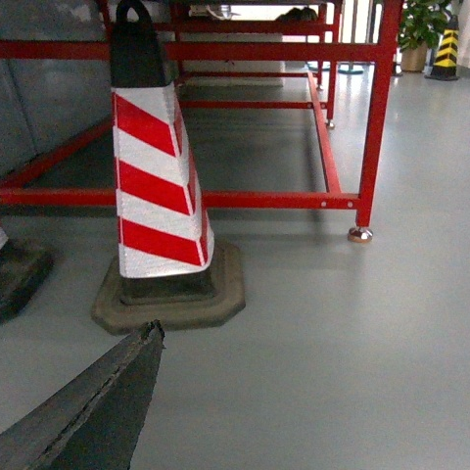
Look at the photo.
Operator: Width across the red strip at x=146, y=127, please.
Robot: Probably around 51 mm.
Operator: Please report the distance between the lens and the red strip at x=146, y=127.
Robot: It's 787 mm away.
